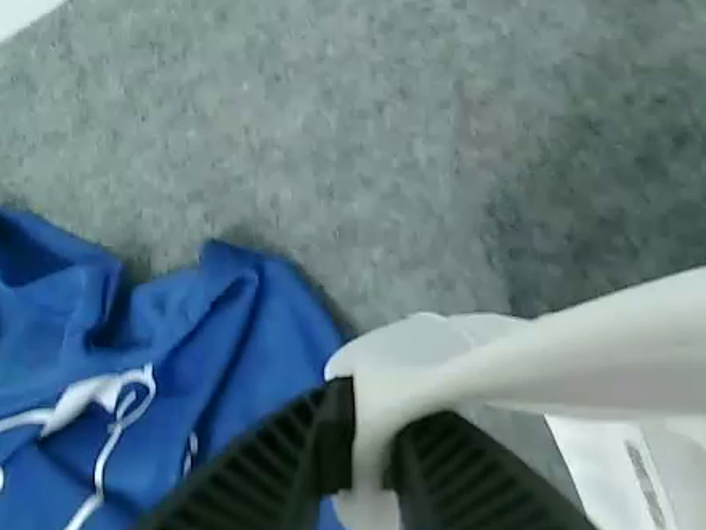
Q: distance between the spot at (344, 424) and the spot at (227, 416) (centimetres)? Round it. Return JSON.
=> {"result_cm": 15}
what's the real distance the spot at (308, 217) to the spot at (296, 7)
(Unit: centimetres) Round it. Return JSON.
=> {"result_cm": 9}
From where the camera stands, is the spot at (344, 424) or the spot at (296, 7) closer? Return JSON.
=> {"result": "spot at (344, 424)"}
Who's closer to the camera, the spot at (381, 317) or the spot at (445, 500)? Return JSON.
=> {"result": "spot at (445, 500)"}
